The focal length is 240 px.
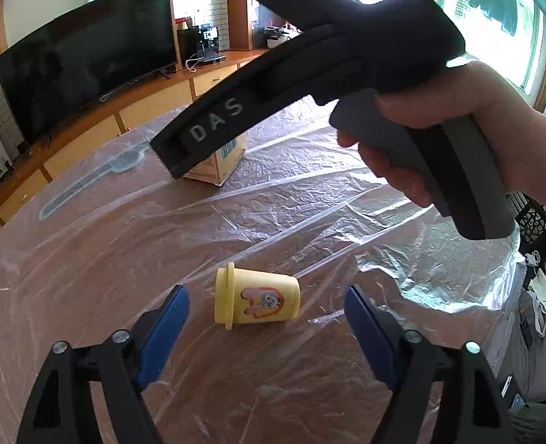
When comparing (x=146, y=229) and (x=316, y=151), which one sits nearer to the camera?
(x=146, y=229)

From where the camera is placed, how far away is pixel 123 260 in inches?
5.73

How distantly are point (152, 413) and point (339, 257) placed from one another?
0.156 meters

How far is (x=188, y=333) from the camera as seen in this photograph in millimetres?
119

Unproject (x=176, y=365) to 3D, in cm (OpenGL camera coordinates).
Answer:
(-5.4, -8.0, -10.6)

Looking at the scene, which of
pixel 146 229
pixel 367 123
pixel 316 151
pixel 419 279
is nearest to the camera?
pixel 367 123

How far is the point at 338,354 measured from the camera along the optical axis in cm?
11.4

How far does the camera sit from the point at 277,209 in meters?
0.180

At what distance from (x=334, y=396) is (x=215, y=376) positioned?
66 mm

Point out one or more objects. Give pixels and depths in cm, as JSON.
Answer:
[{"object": "plastic-covered table", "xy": [114, 256], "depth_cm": 14.7}, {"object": "small yellow cup", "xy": [256, 300], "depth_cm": 10.8}, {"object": "box", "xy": [218, 164], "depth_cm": 17.8}]

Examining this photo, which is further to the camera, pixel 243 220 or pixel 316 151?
pixel 316 151

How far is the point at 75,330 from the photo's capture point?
107 mm

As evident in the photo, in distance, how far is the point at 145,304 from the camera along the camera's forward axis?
0.127 meters

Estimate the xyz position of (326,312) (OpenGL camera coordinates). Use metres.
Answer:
(0.033, -0.054, -0.130)

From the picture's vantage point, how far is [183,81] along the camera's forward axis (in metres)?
1.329

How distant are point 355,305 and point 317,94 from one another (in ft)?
0.288

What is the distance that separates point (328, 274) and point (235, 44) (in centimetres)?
252.1

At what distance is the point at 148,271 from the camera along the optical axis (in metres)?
0.142
